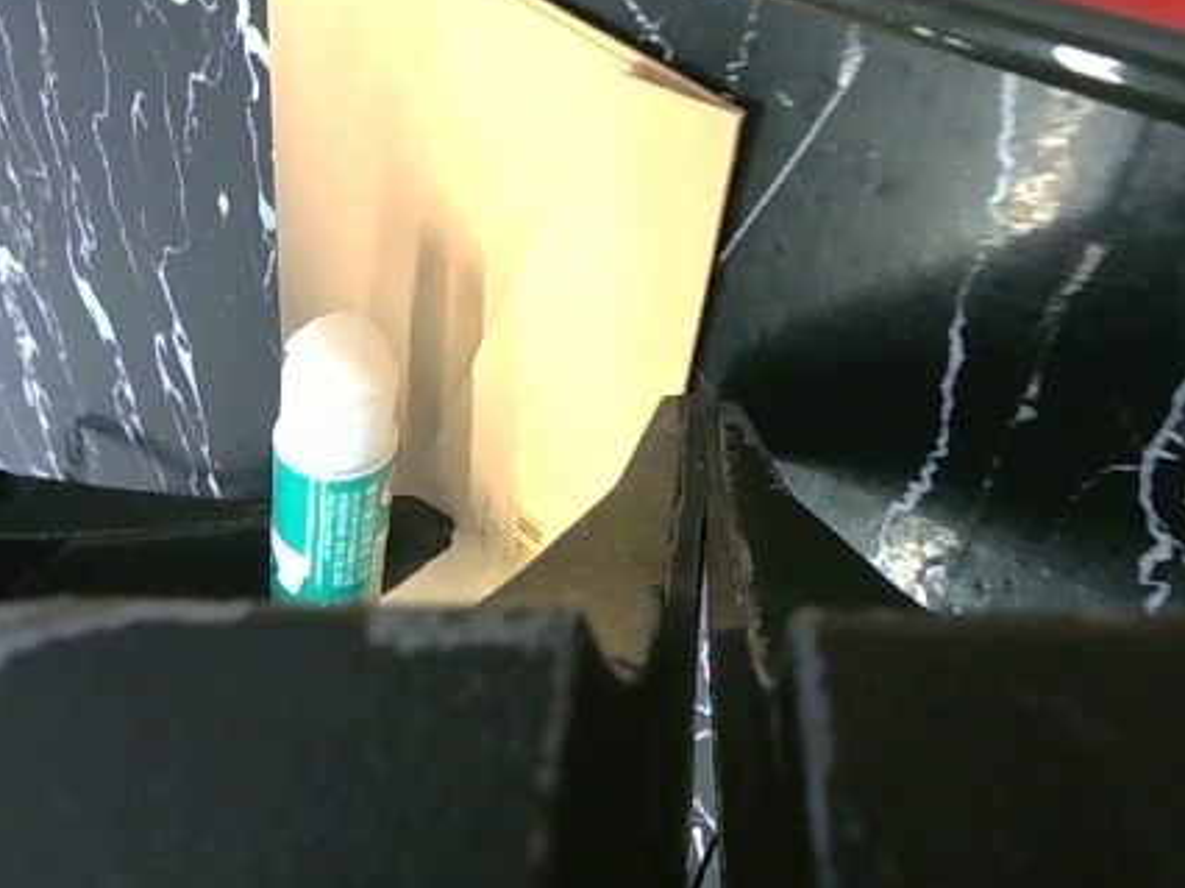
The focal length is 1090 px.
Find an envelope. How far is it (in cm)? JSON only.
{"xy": [502, 187], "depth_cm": 16.9}
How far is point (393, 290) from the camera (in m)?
0.20
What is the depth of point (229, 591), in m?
0.21
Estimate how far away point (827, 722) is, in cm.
3.3
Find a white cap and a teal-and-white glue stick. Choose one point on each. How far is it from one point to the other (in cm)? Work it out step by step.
White cap: pixel (343, 377), depth ≈ 16.2 cm
Teal-and-white glue stick: pixel (335, 438), depth ≈ 16.6 cm
Difference in the image plane ≈ 1.0 cm
Depth difference = 16.6 - 16.2 = 0.4 cm
Distance = √(difference in the image plane² + depth difference²) = √(1.0² + 0.4²) = 1.1 cm
